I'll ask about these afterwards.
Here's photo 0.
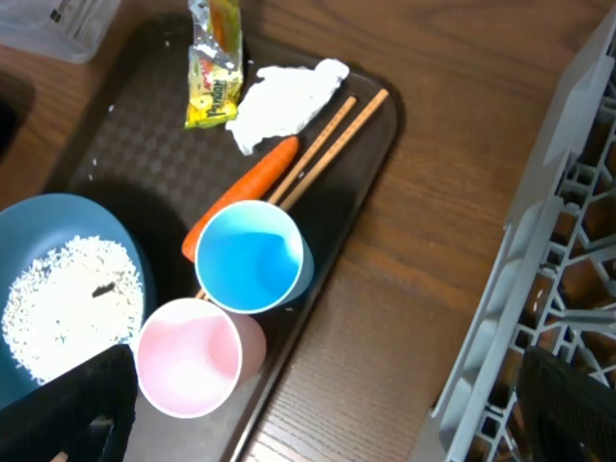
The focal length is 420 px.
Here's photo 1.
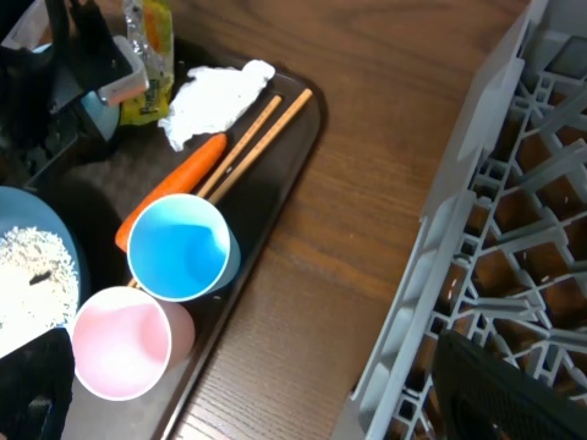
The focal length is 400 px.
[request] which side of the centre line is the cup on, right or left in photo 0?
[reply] left
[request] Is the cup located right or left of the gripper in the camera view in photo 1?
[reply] left
